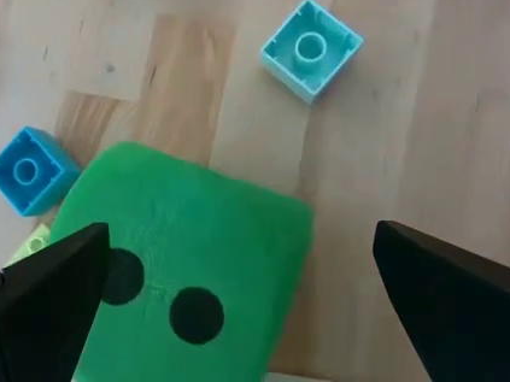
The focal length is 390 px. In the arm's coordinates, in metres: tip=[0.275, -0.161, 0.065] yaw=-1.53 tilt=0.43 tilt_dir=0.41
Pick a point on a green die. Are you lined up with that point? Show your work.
Green die: at (211, 236)
Where the gripper would land: (245, 235)
Error right in the image ≈ -0.010 m
Error up in the image ≈ -0.001 m
Image right, in the arm's axes = (cos(yaw), sin(yaw)) = (cos(-1.53), sin(-1.53)) = (0.041, -0.999)
Image up, in the arm's axes = (-sin(yaw), cos(yaw)) = (0.999, 0.041)
Move = error right * image right + error up * image up = -0.010 * (0.041, -0.999) + (-0.001) * (0.999, 0.041) = (-0.001, 0.010) m
Goal = tip + move = (0.275, -0.161) + (-0.001, 0.010) = (0.274, -0.151) m
Length of the move = sqrt((-0.001)^2 + 0.010^2) = 0.010 m
Lined up (within 0.02 m)? 0.010 < 0.02, so yes
